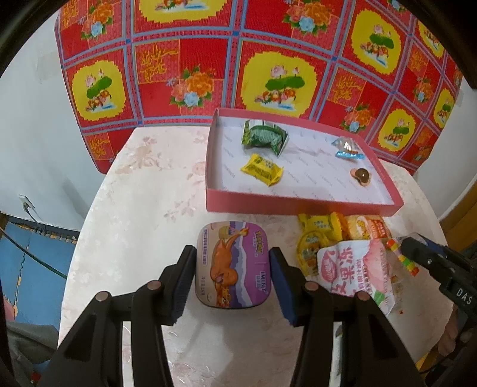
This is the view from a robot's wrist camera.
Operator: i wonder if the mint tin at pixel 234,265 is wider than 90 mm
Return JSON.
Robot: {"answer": false}
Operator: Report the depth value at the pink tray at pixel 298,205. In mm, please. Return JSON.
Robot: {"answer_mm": 168}
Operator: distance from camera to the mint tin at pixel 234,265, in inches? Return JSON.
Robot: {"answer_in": 4.1}
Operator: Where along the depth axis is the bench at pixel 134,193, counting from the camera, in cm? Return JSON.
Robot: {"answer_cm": 18.0}
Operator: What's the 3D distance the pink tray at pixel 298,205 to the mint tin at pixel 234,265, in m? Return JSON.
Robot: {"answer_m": 0.095}
